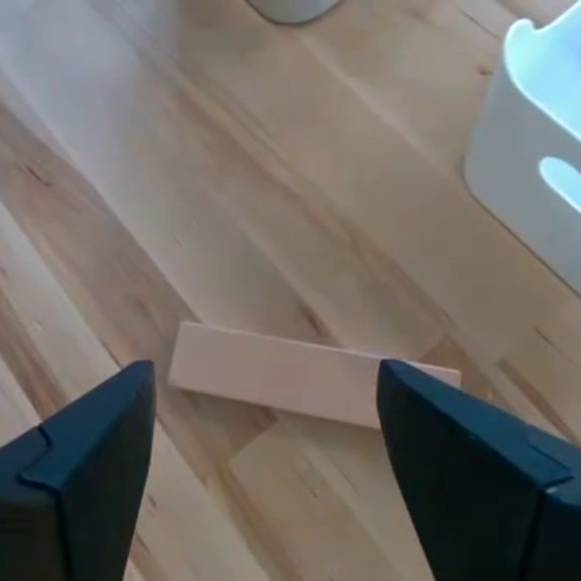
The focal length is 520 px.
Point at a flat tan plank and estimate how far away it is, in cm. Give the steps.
Pixel: (310, 375)
Edges: (272, 407), (284, 339)
Apparent size = √((284 - 272)² + (407 - 339)²) = 69 px
Actual size ≈ 3.1 cm
Depth = focal length · actual size / apparent size = 520 · 3.1 / 69 = 23.4 cm
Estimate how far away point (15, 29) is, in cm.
30.8
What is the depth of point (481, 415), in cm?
7.8
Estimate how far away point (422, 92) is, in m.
0.261
